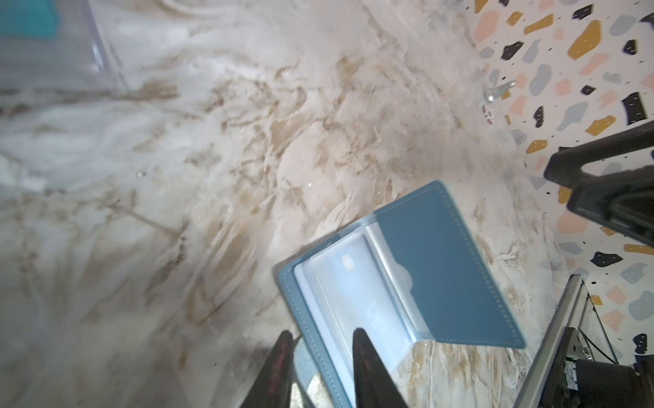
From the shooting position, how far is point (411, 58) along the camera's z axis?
1.092 feet

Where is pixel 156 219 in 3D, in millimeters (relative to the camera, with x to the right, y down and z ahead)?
(-84, 3, 116)

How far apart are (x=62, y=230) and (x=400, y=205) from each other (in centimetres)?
17.5

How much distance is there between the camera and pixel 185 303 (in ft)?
0.37

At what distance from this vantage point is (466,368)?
0.22m

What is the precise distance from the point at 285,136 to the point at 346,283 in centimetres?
11.0

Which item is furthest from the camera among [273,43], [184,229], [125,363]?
[273,43]

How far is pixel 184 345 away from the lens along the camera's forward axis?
10.9 centimetres

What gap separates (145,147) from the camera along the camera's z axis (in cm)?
12.1

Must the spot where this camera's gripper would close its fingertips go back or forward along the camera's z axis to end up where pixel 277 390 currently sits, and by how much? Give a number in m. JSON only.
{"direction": "back", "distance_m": 0.029}

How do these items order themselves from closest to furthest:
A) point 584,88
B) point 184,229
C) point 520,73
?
1. point 184,229
2. point 584,88
3. point 520,73

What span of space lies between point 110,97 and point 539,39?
77.9 centimetres

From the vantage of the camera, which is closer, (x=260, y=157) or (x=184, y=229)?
(x=184, y=229)

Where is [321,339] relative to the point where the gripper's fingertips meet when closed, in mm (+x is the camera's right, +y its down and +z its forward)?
(-1, 23, 46)

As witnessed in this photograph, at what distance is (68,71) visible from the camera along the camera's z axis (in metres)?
0.11

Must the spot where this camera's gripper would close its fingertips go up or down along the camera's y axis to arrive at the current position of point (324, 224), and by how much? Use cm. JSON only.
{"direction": "up", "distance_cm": 4.1}

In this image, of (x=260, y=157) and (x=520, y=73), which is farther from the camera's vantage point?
(x=520, y=73)

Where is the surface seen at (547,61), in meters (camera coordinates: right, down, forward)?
(0.499, -0.314, 0.511)

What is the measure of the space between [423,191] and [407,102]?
197 mm

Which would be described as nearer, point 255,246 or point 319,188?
point 255,246

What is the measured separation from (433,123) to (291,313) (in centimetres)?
30.3

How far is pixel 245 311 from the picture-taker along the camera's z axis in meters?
0.13

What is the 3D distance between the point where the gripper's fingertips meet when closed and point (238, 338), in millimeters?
54

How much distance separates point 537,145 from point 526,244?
0.980 ft

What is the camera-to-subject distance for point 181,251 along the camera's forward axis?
0.12 meters

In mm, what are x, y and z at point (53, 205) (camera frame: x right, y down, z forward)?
(-114, -3, 97)

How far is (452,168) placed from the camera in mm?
316
